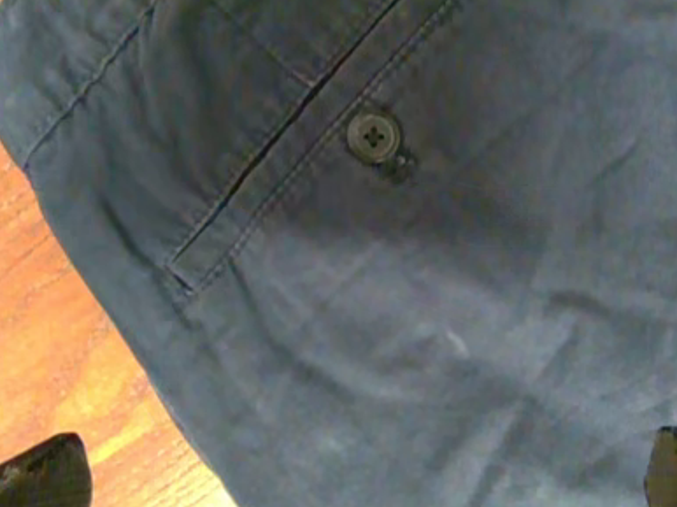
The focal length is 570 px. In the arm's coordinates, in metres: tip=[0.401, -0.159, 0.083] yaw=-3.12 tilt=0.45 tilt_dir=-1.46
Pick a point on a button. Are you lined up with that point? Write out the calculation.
Button: pixel (374, 132)
Where the gripper would land: (374, 391)
Offset right in the image: about 0.000 m
Offset up in the image: about 0.075 m
Image right, in the arm's axes = (cos(yaw), sin(yaw)) = (cos(-3.12), sin(-3.12)) = (-1.000, -0.022)
Image up, in the arm's axes = (-sin(yaw), cos(yaw)) = (0.022, -1.000)
Move = offset right * image right + offset up * image up = 0.000 * (-1.000, -0.022) + 0.075 * (0.022, -1.000) = (0.002, -0.075) m
Goal = tip + move = (0.401, -0.159) + (0.002, -0.075) = (0.403, -0.234) m
Length of the move = sqrt(0.002^2 + (-0.075)^2) = 0.075 m
Lined up (within 0.02 m)? 0.075 >= 0.02, so no
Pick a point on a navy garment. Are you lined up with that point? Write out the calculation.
Navy garment: pixel (428, 332)
Where the gripper would land: (374, 391)
Offset right in the image: about 0.015 m
Offset up in the image: about 0.018 m
Image right, in the arm's axes = (cos(yaw), sin(yaw)) = (cos(-3.12), sin(-3.12)) = (-1.000, -0.022)
Image up, in the arm's axes = (-sin(yaw), cos(yaw)) = (0.022, -1.000)
Move = offset right * image right + offset up * image up = 0.015 * (-1.000, -0.022) + 0.018 * (0.022, -1.000) = (-0.015, -0.018) m
Goal = tip + move = (0.401, -0.159) + (-0.015, -0.018) = (0.386, -0.177) m
Length of the move = sqrt((-0.015)^2 + (-0.018)^2) = 0.023 m
Lined up (within 0.02 m)? 0.023 >= 0.02, so no
